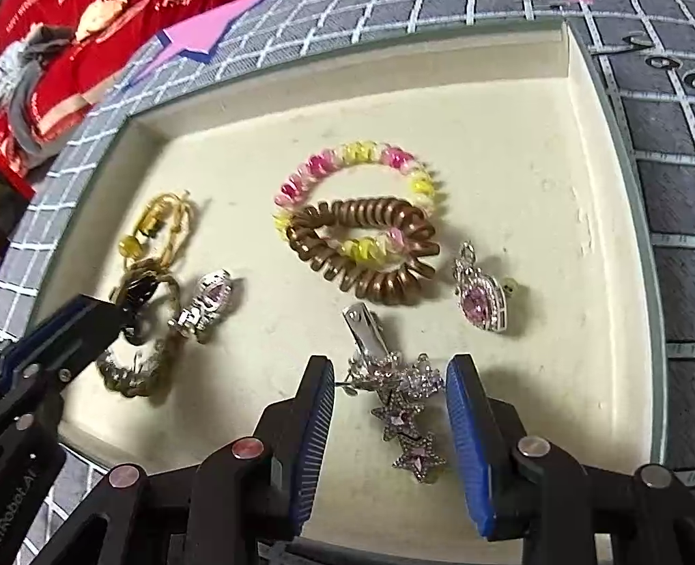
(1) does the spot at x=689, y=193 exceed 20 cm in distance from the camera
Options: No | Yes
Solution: No
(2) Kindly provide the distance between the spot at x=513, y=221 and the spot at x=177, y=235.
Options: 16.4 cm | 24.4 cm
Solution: 16.4 cm
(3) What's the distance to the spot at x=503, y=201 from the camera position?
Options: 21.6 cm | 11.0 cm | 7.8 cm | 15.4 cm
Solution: 15.4 cm
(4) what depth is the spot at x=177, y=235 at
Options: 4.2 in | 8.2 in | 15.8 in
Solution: 8.2 in
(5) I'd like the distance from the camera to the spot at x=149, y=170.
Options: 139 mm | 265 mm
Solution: 265 mm
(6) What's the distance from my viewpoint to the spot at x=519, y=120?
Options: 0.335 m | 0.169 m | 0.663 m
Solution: 0.169 m
